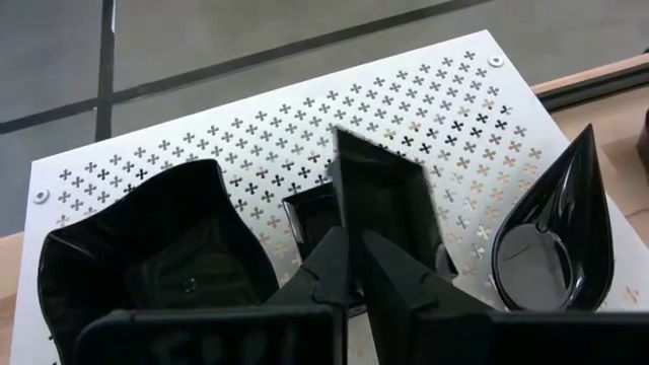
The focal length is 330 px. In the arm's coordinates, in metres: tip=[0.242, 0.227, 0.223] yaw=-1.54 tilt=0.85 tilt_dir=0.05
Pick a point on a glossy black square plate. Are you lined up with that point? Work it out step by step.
Glossy black square plate: pixel (382, 208)
Going straight down, the gripper lands at: (351, 283)
Error right in the picture: about 0.014 m
Error up in the picture: about 0.027 m
Picture right, in the arm's axes = (cos(yaw), sin(yaw)) = (cos(-1.54), sin(-1.54)) = (0.031, -1.000)
Picture up, in the arm's axes = (-sin(yaw), cos(yaw)) = (1.000, 0.031)
Move = error right * picture right + error up * picture up = 0.014 * (0.031, -1.000) + 0.027 * (1.000, 0.031) = (0.027, -0.013) m
Target = tip + move = (0.242, 0.227) + (0.027, -0.013) = (0.269, 0.214) m
Length of the move = sqrt(0.027^2 + (-0.013)^2) = 0.030 m
Lined up (within 0.02 m)? 0.030 >= 0.02, so no
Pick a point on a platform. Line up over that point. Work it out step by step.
Platform: pixel (426, 95)
Going straight down, the gripper lands at: (351, 283)
Error right in the picture: about 0.052 m
Error up in the picture: about 0.113 m
Picture right, in the arm's axes = (cos(yaw), sin(yaw)) = (cos(-1.54), sin(-1.54)) = (0.031, -1.000)
Picture up, in the arm's axes = (-sin(yaw), cos(yaw)) = (1.000, 0.031)
Move = error right * picture right + error up * picture up = 0.052 * (0.031, -1.000) + 0.113 * (1.000, 0.031) = (0.115, -0.048) m
Target = tip + move = (0.242, 0.227) + (0.115, -0.048) = (0.357, 0.179) m
Length of the move = sqrt(0.115^2 + (-0.048)^2) = 0.125 m
Lined up already (within 0.02 m)? 0.125 >= 0.02, so no
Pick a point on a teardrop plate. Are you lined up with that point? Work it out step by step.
Teardrop plate: pixel (553, 238)
Going straight down, the gripper lands at: (351, 283)
Error right in the picture: about 0.095 m
Error up in the picture: about 0.016 m
Picture right, in the arm's axes = (cos(yaw), sin(yaw)) = (cos(-1.54), sin(-1.54)) = (0.031, -1.000)
Picture up, in the arm's axes = (-sin(yaw), cos(yaw)) = (1.000, 0.031)
Move = error right * picture right + error up * picture up = 0.095 * (0.031, -1.000) + 0.016 * (1.000, 0.031) = (0.019, -0.095) m
Target = tip + move = (0.242, 0.227) + (0.019, -0.095) = (0.261, 0.132) m
Length of the move = sqrt(0.019^2 + (-0.095)^2) = 0.097 m
Lined up (within 0.02 m)? 0.097 >= 0.02, so no
